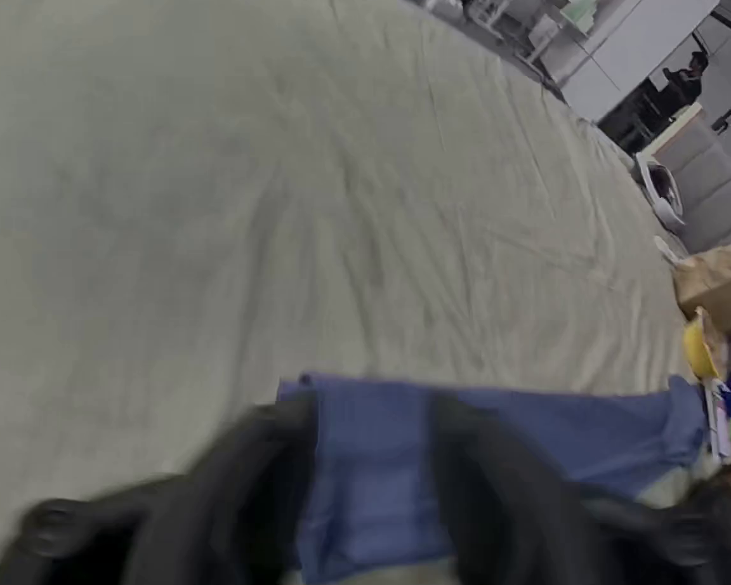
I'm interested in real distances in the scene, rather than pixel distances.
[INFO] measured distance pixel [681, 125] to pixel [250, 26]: 1479 millimeters
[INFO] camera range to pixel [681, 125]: 903 millimeters
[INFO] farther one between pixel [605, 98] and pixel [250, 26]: pixel [605, 98]
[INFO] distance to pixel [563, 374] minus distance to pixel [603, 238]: -218 millimeters
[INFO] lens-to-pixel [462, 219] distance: 353 millimeters
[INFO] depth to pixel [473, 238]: 347 millimeters
